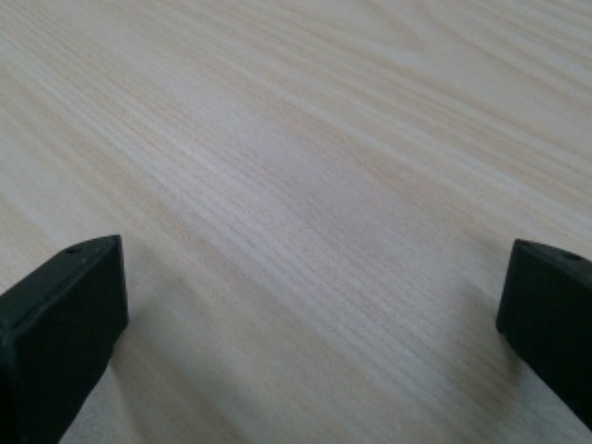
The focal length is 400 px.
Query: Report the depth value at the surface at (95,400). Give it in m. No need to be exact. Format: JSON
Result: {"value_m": 0.09}
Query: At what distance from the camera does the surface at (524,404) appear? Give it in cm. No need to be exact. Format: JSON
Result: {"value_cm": 10}
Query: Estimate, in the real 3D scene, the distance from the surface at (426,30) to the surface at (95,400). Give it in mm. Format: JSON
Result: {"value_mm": 159}
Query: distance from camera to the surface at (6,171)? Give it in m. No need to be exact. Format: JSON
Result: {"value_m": 0.12}
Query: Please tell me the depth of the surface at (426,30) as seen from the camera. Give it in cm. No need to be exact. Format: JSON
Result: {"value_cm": 15}
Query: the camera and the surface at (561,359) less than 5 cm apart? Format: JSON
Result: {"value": false}
